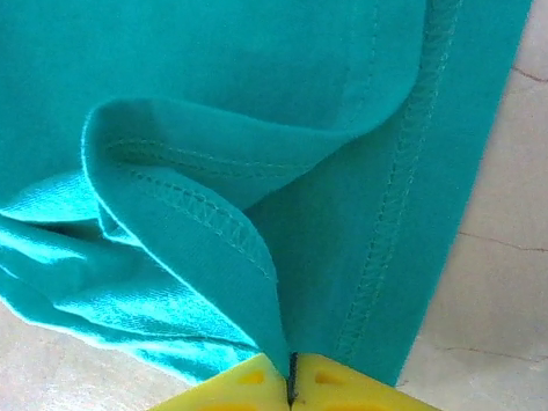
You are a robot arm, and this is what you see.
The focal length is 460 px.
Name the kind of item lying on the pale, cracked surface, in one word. Fabric
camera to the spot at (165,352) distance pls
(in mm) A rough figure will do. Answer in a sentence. The estimated depth of the spot at (165,352) from the camera is 130 mm.
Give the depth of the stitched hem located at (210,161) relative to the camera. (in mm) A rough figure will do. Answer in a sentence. The picture puts the stitched hem located at (210,161) at a depth of 101 mm.
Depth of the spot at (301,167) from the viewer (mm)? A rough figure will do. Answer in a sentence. Looking through the camera, the spot at (301,167) is about 100 mm away.
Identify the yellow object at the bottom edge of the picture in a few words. The gripper's fingers
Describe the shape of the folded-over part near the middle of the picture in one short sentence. It curls over in a rounded loop that narrows to a point toward the bottom.
